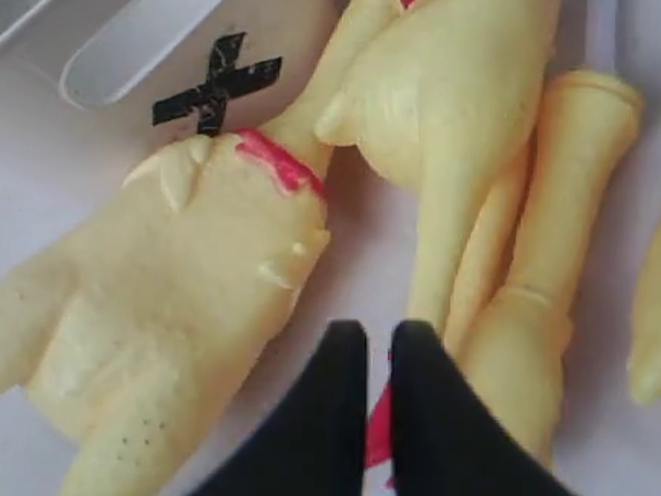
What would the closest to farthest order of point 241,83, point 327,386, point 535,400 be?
point 327,386, point 535,400, point 241,83

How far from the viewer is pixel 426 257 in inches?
9.13

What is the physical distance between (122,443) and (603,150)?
19.5cm

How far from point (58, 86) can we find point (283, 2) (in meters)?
0.10

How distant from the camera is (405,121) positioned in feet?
0.83

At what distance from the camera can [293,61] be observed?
1.081 feet

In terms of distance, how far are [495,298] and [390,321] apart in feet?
0.20

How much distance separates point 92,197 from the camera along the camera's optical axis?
323mm

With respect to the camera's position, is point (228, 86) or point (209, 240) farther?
point (228, 86)

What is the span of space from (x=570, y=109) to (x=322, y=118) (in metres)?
0.09

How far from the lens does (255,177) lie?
11.37 inches

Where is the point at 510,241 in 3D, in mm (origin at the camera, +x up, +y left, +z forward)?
(2, -66, 274)

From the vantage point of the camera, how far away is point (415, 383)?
0.317 feet

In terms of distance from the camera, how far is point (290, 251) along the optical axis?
0.29m

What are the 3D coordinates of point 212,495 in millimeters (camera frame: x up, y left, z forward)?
(-23, 11, 73)

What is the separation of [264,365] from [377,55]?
137 mm

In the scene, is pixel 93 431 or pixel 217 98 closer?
pixel 93 431

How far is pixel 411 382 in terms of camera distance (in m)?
0.10

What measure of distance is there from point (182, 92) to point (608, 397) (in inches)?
7.72

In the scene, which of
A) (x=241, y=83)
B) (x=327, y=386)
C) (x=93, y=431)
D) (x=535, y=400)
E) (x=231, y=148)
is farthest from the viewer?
(x=241, y=83)

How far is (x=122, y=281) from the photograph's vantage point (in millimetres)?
266

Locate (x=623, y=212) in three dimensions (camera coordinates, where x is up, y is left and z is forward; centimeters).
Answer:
(1.4, -11.8, 29.7)
